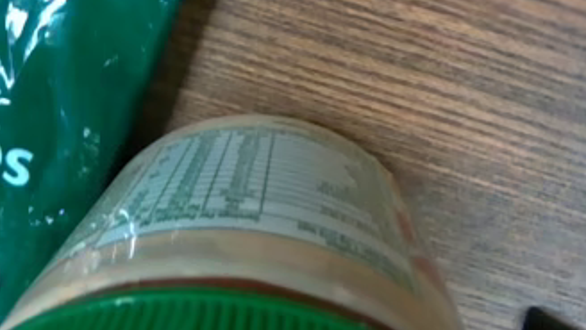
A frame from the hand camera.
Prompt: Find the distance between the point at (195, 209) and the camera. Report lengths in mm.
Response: 73 millimeters.

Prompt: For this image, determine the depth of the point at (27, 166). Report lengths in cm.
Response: 10.4 centimeters.

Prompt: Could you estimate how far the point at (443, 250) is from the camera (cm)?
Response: 12.4 centimeters.

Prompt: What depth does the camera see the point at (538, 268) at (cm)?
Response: 12.5 centimeters.

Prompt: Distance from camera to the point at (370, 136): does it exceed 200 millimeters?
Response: No.

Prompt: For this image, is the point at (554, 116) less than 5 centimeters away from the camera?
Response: No.

